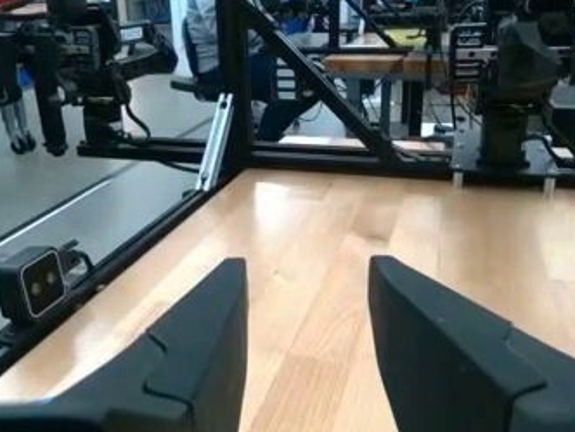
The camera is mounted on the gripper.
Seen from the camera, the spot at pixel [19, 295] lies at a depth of 42.4 cm.
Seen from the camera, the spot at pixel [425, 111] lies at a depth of 344.6 cm.
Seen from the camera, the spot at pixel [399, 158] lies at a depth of 77.3 cm.
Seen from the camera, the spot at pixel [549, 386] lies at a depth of 6.3 cm.
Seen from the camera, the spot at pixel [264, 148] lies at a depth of 85.9 cm.
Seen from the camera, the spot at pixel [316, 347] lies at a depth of 41.8 cm.
